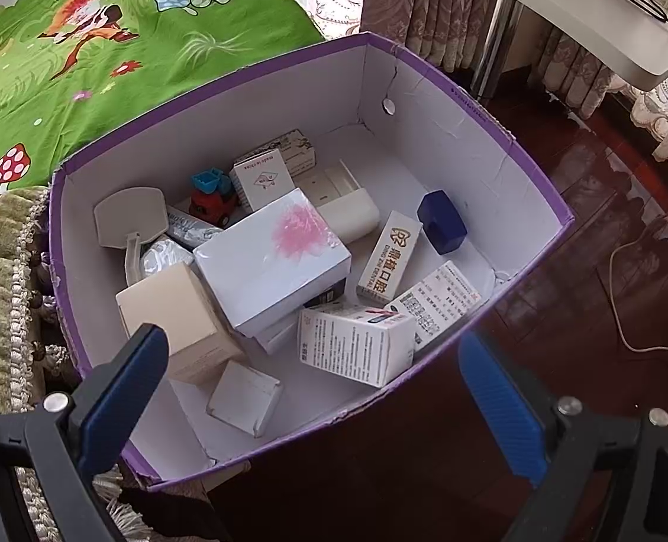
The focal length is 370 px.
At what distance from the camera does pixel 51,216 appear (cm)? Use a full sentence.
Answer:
The camera is separated from pixel 51,216 by 19.3 cm.
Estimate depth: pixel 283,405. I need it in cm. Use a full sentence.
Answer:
The range from the camera to pixel 283,405 is 26.1 cm.
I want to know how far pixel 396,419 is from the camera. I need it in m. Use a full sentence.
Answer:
The depth of pixel 396,419 is 0.839 m.
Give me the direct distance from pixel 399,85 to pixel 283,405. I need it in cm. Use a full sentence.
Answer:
Measured in 3D, the distance from pixel 399,85 to pixel 283,405 is 29.0 cm.
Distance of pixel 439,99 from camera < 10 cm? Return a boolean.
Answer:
False
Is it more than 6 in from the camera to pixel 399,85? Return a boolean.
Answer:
True
